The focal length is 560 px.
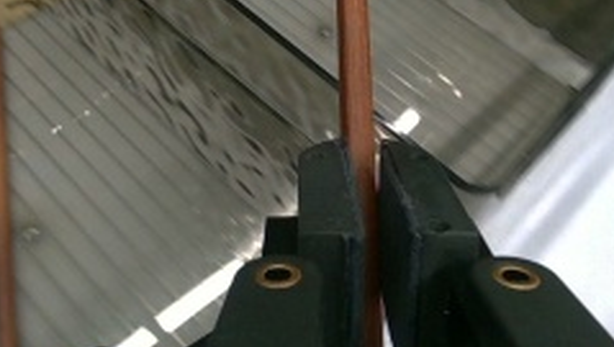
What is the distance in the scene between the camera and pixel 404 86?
0.292 meters

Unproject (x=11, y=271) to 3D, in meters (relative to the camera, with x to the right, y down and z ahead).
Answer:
(-0.115, 0.038, 0.219)

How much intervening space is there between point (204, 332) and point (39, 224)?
84 millimetres

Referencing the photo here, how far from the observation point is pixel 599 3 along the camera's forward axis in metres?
0.284

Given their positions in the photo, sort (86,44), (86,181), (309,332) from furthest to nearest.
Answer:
(86,44) > (86,181) > (309,332)

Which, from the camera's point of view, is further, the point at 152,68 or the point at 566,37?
the point at 566,37

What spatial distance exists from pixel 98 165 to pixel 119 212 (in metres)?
0.026

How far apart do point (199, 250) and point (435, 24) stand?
18.7 centimetres

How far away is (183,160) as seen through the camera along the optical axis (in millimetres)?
255

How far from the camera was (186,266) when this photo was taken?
23.1 cm

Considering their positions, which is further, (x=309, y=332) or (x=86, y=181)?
(x=86, y=181)

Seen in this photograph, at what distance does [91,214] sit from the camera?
238mm

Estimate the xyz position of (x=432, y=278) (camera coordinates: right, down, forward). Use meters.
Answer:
(0.018, 0.015, 0.078)

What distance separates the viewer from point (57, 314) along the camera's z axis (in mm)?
216

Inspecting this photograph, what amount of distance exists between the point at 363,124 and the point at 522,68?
0.235 m

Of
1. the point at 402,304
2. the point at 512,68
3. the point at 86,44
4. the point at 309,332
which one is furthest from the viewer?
the point at 512,68

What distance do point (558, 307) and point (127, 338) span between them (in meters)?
0.184

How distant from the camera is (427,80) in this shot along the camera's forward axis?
295 millimetres

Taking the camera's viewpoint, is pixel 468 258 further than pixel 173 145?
No

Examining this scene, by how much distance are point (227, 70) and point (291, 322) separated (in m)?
0.140

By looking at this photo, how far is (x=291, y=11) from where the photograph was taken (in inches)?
12.36

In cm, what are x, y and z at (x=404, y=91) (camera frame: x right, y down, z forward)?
(5.1, -4.3, 29.0)

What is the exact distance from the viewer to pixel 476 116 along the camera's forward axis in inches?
11.22
